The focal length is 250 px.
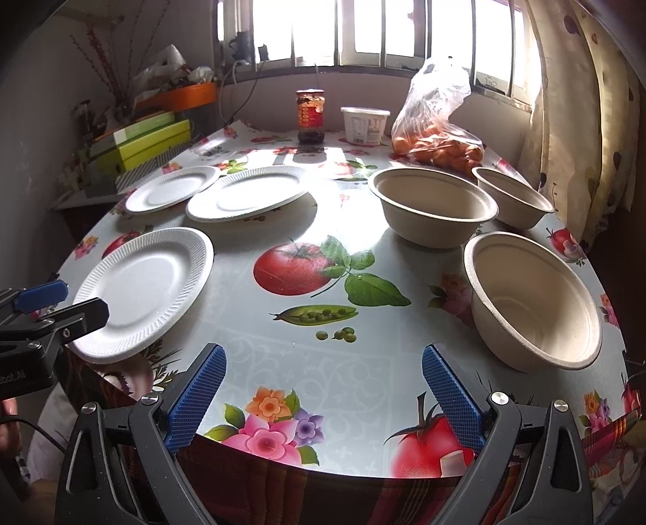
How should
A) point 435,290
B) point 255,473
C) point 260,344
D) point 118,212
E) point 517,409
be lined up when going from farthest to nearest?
1. point 118,212
2. point 435,290
3. point 260,344
4. point 255,473
5. point 517,409

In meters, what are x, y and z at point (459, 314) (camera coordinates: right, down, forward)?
(0.103, 0.038, 0.166)

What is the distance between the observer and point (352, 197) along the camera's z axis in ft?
1.020

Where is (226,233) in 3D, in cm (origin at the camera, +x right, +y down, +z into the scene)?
(-10.3, -3.2, 25.3)

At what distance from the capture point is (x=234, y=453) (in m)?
0.094

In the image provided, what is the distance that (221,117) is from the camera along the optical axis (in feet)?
2.381

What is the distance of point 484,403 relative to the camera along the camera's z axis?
0.196ft

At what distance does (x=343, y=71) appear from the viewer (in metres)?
0.603

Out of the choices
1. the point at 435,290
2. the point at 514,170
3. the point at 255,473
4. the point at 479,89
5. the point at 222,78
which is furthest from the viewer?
the point at 222,78

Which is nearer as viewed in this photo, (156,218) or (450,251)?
(450,251)

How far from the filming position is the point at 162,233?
24.6cm

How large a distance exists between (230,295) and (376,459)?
0.153m

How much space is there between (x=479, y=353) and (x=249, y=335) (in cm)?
15.8

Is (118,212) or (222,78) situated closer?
(118,212)

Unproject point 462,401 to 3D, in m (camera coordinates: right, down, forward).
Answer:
(0.049, 0.048, 0.067)

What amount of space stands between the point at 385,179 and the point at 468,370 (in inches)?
8.02

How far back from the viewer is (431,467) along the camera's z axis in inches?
3.32

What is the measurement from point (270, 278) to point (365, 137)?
1.544 feet

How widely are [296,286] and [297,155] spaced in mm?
363

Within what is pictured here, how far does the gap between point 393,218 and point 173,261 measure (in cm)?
21.6

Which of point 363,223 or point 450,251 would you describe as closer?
point 450,251

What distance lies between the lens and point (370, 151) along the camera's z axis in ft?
1.637

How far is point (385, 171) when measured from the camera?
0.846 ft
